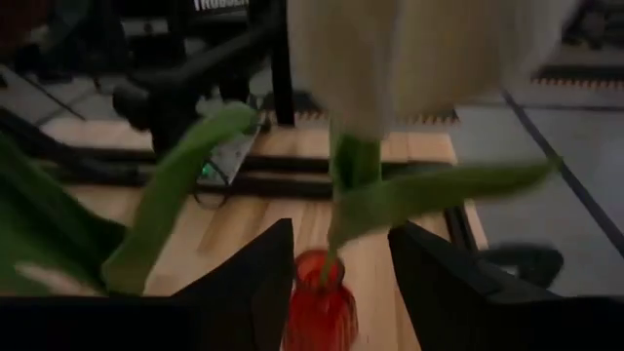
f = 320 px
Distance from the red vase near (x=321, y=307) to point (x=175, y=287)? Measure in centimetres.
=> It's about 18.4 centimetres.
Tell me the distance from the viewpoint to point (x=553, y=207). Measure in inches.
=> Point (x=553, y=207) sits about 60.1 inches away.
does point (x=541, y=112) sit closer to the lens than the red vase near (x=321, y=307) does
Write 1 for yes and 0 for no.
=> 0
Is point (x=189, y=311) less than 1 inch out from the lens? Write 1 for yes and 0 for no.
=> 0
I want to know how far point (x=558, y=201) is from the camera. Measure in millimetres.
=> Approximately 1555 millimetres.
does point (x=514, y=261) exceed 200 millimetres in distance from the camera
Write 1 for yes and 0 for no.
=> 1
